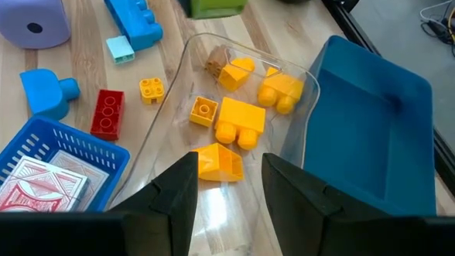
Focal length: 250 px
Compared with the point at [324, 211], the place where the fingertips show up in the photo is higher.
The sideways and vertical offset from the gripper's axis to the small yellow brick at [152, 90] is 9.0 cm to the left and 2.9 cm down.
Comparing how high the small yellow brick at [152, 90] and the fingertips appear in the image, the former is higher.
